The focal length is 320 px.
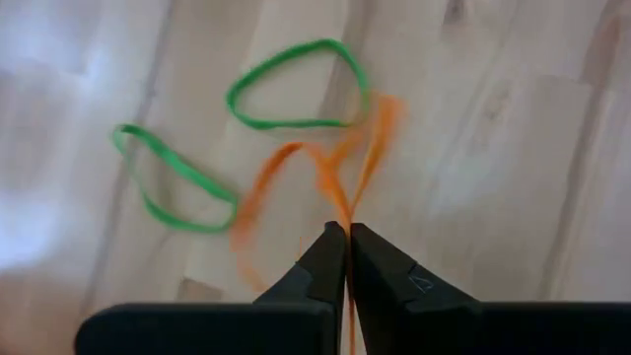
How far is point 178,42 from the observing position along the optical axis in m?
0.166

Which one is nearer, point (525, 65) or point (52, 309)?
point (525, 65)

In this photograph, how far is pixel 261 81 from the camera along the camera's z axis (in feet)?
0.523

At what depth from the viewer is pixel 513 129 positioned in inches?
5.68

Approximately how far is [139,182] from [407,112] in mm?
140

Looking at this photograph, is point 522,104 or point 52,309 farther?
point 52,309

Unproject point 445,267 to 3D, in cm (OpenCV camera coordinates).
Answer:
(5.8, 4.0, 14.7)

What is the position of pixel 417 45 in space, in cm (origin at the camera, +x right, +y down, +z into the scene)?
(4.7, -6.4, 15.0)

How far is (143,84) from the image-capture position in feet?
0.550

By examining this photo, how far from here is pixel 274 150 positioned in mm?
158

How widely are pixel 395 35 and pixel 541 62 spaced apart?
0.219 feet

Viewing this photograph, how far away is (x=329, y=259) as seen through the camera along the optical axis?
0.076m

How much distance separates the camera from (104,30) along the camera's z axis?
171 mm

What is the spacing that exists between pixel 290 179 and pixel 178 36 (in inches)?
3.77

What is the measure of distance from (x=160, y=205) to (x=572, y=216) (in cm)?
19.6

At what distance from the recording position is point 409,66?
15.1cm

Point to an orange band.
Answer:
[325,173]
